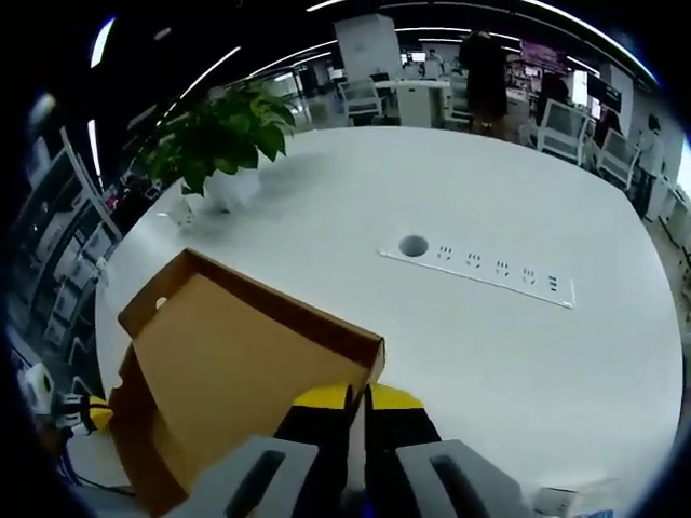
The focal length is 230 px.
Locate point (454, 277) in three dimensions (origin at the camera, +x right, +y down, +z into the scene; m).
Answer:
(0.125, 0.001, 0.272)

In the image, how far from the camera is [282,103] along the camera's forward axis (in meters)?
0.403

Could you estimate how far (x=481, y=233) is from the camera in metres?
0.309

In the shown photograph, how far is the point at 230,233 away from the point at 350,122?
305.6 centimetres

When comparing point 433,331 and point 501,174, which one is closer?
point 433,331

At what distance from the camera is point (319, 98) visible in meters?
3.786

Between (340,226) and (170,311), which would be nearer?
(170,311)

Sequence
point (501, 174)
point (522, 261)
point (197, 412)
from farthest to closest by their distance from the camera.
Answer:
point (501, 174)
point (522, 261)
point (197, 412)

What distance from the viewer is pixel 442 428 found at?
171 millimetres

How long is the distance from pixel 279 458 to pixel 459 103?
9.932ft

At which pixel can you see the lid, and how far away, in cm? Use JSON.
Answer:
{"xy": [231, 362], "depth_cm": 16.7}

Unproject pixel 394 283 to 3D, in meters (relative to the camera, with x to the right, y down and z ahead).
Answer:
(0.049, 0.008, 0.285)

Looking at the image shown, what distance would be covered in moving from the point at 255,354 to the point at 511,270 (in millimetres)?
318

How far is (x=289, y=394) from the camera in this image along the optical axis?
0.145 metres

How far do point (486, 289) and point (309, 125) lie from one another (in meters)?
4.922

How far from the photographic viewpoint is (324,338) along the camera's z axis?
6.36 inches

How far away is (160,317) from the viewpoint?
212mm

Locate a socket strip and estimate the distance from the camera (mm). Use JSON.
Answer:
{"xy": [482, 263], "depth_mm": 277}

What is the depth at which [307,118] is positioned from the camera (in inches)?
154.33
